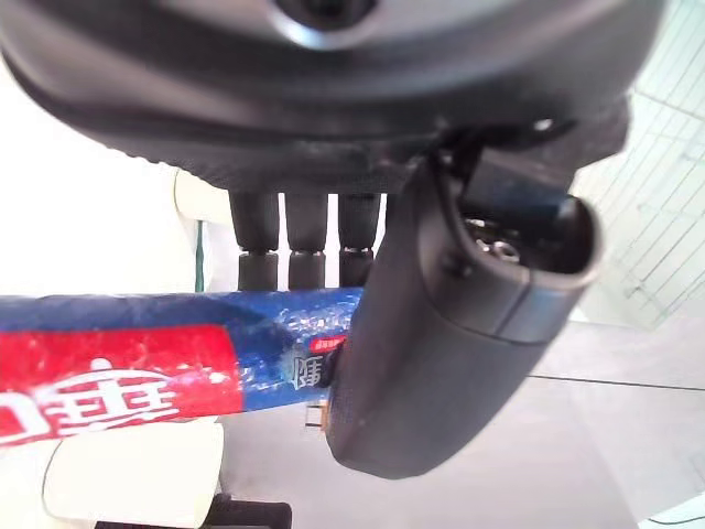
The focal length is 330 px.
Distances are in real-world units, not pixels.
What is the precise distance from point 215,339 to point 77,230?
318mm

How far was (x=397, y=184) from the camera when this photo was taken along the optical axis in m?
0.081

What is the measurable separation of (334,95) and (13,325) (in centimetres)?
8.8

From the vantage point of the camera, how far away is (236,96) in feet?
0.141

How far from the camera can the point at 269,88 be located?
4.2cm

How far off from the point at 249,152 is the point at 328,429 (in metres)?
0.078

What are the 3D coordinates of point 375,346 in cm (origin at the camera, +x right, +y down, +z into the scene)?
(0.4, 1.4, 6.3)

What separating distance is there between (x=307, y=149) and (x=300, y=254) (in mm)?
89

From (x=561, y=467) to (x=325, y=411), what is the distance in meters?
1.044

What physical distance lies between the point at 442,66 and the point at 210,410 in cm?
9.7

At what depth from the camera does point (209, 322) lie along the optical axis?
0.092 m

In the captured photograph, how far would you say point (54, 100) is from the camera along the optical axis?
4.8cm

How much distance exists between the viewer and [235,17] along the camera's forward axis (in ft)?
0.128

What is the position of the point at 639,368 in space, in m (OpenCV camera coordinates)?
(0.731, 0.239, 0.846)

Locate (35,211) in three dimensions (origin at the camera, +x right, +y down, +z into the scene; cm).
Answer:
(-27.2, -5.5, 27.9)

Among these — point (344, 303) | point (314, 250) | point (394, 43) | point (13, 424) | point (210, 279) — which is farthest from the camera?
point (210, 279)

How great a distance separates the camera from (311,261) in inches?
5.50

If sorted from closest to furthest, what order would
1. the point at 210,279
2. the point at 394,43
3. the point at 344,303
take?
1. the point at 394,43
2. the point at 344,303
3. the point at 210,279

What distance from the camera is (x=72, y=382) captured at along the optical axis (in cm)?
7.6

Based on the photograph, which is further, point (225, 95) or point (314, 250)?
point (314, 250)

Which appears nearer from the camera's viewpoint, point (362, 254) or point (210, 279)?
point (362, 254)

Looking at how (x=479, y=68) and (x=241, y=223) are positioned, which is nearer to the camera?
(x=479, y=68)

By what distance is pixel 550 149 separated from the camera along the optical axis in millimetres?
45
